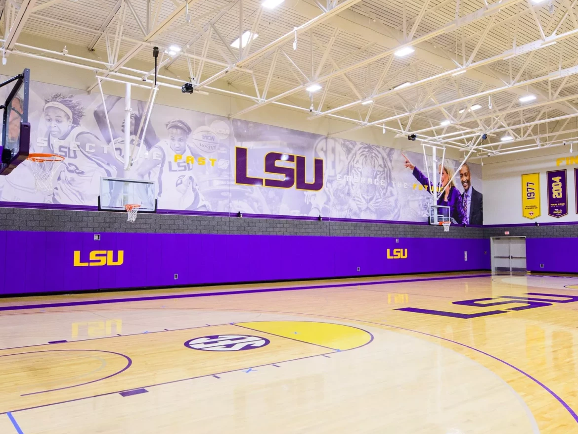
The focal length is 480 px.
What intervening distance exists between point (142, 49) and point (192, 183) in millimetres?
4055

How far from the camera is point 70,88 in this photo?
11803 millimetres

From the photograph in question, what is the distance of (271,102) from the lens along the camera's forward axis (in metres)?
13.0

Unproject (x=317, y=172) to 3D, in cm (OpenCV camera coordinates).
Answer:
(97, -156, 1714)

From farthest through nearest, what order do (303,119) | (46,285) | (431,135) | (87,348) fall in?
(431,135) > (303,119) > (46,285) > (87,348)

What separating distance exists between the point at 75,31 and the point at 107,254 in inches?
221

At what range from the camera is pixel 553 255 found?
71.1ft

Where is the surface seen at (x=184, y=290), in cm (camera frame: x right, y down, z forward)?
(-288, 201, 1293)

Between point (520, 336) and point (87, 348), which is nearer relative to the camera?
point (87, 348)

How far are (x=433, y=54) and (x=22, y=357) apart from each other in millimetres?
11587

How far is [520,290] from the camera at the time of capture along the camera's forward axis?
47.0 ft

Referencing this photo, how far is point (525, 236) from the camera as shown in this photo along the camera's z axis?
22525 mm

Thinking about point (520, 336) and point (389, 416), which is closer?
point (389, 416)

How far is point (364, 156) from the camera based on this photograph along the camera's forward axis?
18.8 m

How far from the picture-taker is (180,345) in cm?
583

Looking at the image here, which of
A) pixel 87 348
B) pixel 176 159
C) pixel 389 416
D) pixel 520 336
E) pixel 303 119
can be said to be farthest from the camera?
pixel 303 119

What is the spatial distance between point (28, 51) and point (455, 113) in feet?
46.2

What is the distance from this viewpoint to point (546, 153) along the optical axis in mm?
22047

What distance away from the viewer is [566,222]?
840 inches

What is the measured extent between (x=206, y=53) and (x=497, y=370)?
33.0 feet

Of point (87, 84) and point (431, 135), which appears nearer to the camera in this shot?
point (87, 84)

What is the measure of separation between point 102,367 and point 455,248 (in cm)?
1981

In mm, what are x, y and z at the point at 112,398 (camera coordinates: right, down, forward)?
(-1413, 1446, 3708)
